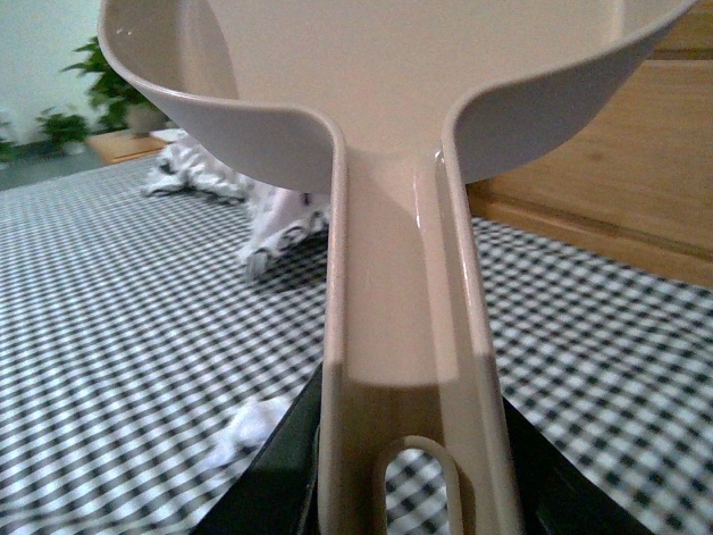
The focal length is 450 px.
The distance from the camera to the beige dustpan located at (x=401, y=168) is 124 mm.
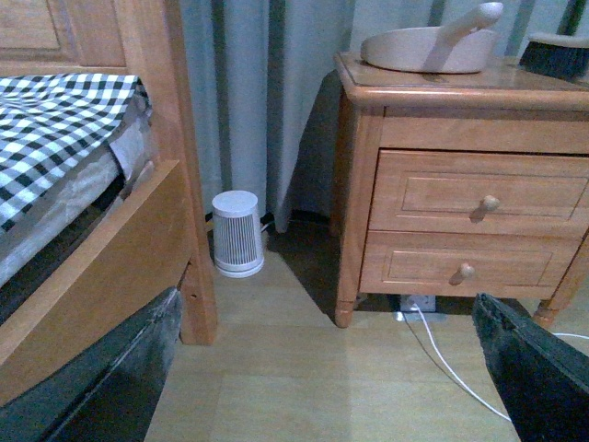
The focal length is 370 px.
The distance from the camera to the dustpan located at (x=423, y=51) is 592 mm.
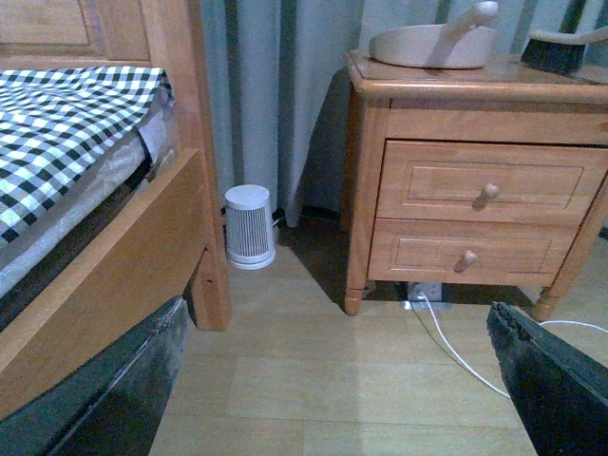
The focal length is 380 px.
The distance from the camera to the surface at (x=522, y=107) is 571 mm.
